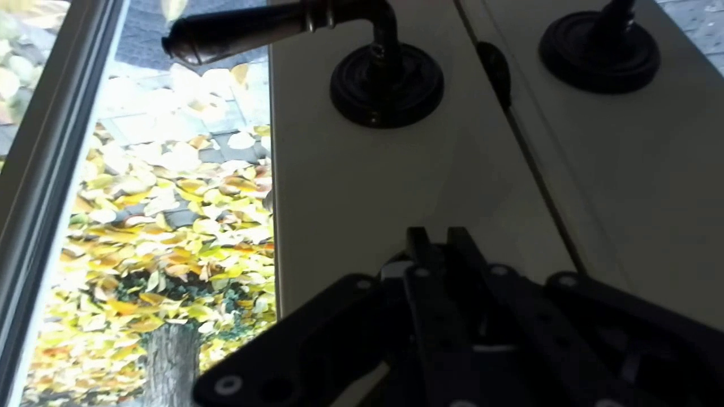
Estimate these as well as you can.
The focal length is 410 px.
From the look of it, pixel <355, 87> is 9.9 inches from the camera.
As for pixel <337, 135> and pixel <668, 276>, the farther away is pixel <337, 135>.
Measured from the camera, pixel <634, 136> is 9.1 inches away.
The distance from the camera to pixel <279, 129> comes out to 10.0 inches.
